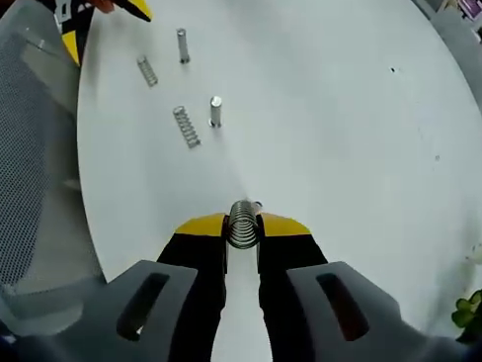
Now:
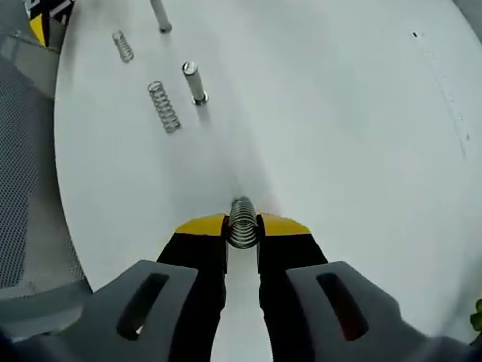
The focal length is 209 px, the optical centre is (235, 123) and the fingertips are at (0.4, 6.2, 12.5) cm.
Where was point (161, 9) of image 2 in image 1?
[184, 43]
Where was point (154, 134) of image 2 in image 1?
[174, 151]
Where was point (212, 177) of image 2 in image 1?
[224, 186]
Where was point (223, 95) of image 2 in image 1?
[233, 120]
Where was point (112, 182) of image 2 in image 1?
[136, 188]
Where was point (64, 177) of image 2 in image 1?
[87, 184]
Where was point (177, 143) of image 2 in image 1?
[195, 159]
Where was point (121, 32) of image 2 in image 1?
[145, 56]
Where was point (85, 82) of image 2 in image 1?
[110, 99]
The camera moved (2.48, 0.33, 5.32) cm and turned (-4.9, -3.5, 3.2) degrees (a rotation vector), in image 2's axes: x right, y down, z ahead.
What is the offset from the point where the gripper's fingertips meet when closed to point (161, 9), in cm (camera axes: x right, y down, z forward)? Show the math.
Same point in image 1: (184, 43)
Lens distortion: too large to triangulate
Estimated depth ≈ 19.7 cm
Right of the camera ≈ -8.2 cm
Down from the camera ≈ -12.7 cm
From the fingertips = (right, down, depth) - fingertips = (-8.2, -12.7, 19.7) - (0.4, 6.2, 12.5) = (-8.6, -18.9, 7.2) cm
Would closing now pinch that exact spot? no
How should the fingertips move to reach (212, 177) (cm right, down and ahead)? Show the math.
Same point in image 1: (224, 186)
Lens distortion: small
Without the rotation = (224, 186) rotated by (4.9, 3.5, -3.2) degrees = (240, 167)
Disparity in x = 240 - 212 = 28 px
Pixels from centre = 240 - 235 = 5 px
Depth = (focal length * move right - pixels from centre * move ahead) / disparity = (209 * 2.48 - 5 * 5.32) / 28 = (518.32 - 26.6) / 28 = 491.72 / 28 = 17.6 cm
Right of the camera = (x - centre x) * depth / focal length = (212 - 235) * 17.6 / 209 = -1.9 cm
Down from the camera = (y - centre y) * depth / focal length = (177 - 123) * 17.6 / 209 = 4.5 cm
From the fingertips = (right, down, depth) - fingertips = (-1.9, 4.5, 17.6) - (0.4, 6.2, 12.5) = (-2.3, -1.7, 5.1) cm
Would closing now pinch that exact spot? no
